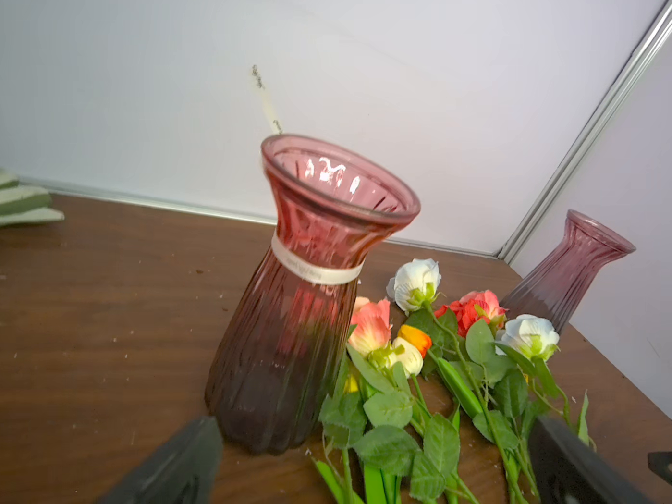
So how far away from us is the ribbon vase at x=302, y=308 in this picture? No need to be exact. Answer in a sentence. The camera is 203 mm from the ribbon vase at x=302, y=308.
Do we move right or left to line up with the ribbon vase at x=302, y=308? Tell me briefly. Confirmed: left.
